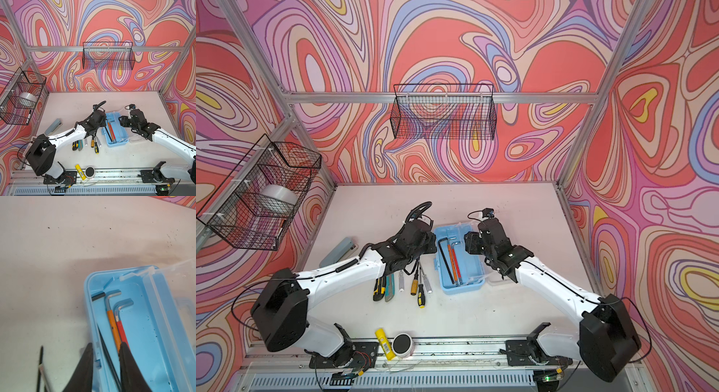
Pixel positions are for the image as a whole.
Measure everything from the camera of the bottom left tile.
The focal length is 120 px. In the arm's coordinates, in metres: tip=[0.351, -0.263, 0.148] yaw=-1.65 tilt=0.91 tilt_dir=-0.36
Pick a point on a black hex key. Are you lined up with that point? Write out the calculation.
Black hex key: pixel (98, 296)
Going straight down, the gripper lands at: (78, 343)
Offset right in the picture ≈ 0.032 m
Offset up in the picture ≈ 0.079 m
Picture right, in the arm's axes = (cos(yaw), sin(yaw)) = (cos(-1.65), sin(-1.65)) = (-0.079, -0.997)
Picture up, in the arm's axes = (-sin(yaw), cos(yaw)) = (0.997, -0.079)
Move = offset right × picture right + offset up × picture up = 0.032 × (-0.079, -0.997) + 0.079 × (0.997, -0.079) = (0.076, -0.038) m
Target = tip + move = (0.351, -0.263) + (0.076, -0.038) = (0.427, -0.301) m
Length of the move = √(0.076² + (-0.038)²) = 0.085 m
Lined up (within 0.02 m)? 0.085 ≥ 0.02, so no
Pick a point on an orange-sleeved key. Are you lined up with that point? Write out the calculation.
Orange-sleeved key: pixel (112, 323)
Going straight down, the gripper lands at: (78, 343)
Offset right in the picture ≈ 0.060 m
Offset up in the picture ≈ 0.031 m
Picture right, in the arm's axes = (cos(yaw), sin(yaw)) = (cos(-1.65), sin(-1.65)) = (-0.079, -0.997)
Picture up, in the arm's axes = (-sin(yaw), cos(yaw)) = (0.997, -0.079)
Move = offset right × picture right + offset up × picture up = 0.060 × (-0.079, -0.997) + 0.031 × (0.997, -0.079) = (0.026, -0.062) m
Target = tip + move = (0.351, -0.263) + (0.026, -0.062) = (0.377, -0.325) m
Length of the move = √(0.026² + (-0.062)²) = 0.067 m
Lined up (within 0.02 m)? 0.067 ≥ 0.02, so no
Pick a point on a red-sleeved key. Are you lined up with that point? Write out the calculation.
Red-sleeved key: pixel (122, 332)
Going straight down, the gripper lands at: (78, 343)
Offset right in the picture ≈ 0.082 m
Offset up in the picture ≈ 0.016 m
Picture right, in the arm's axes = (cos(yaw), sin(yaw)) = (cos(-1.65), sin(-1.65)) = (-0.079, -0.997)
Picture up, in the arm's axes = (-sin(yaw), cos(yaw)) = (0.997, -0.079)
Move = offset right × picture right + offset up × picture up = 0.082 × (-0.079, -0.997) + 0.016 × (0.997, -0.079) = (0.009, -0.083) m
Target = tip + move = (0.351, -0.263) + (0.009, -0.083) = (0.360, -0.346) m
Length of the move = √(0.009² + (-0.083)²) = 0.083 m
Lined up (within 0.02 m)? 0.083 ≥ 0.02, so no
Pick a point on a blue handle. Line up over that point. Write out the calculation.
Blue handle: pixel (191, 321)
Going straight down, the gripper lands at: (78, 343)
Offset right in the picture ≈ 0.278 m
Offset up in the picture ≈ 0.040 m
Picture right, in the arm's axes = (cos(yaw), sin(yaw)) = (cos(-1.65), sin(-1.65)) = (-0.079, -0.997)
Picture up, in the arm's axes = (-sin(yaw), cos(yaw)) = (0.997, -0.079)
Move = offset right × picture right + offset up × picture up = 0.278 × (-0.079, -0.997) + 0.040 × (0.997, -0.079) = (0.018, -0.280) m
Target = tip + move = (0.351, -0.263) + (0.018, -0.280) = (0.369, -0.543) m
Length of the move = √(0.018² + (-0.280)²) = 0.281 m
Already lined up (within 0.02 m)? 0.281 ≥ 0.02, so no
